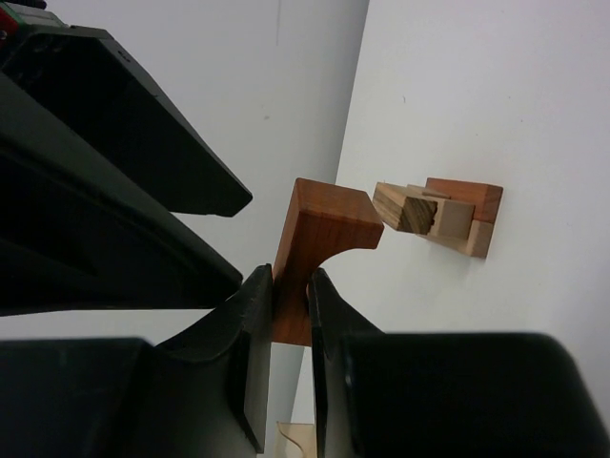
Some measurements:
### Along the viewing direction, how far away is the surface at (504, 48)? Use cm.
approximately 31.3 cm

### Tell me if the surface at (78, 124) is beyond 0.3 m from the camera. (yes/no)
no

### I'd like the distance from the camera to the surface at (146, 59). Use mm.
approximately 633 mm

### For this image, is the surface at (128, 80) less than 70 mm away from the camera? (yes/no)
no

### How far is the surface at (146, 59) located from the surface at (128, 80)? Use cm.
approximately 59.2 cm

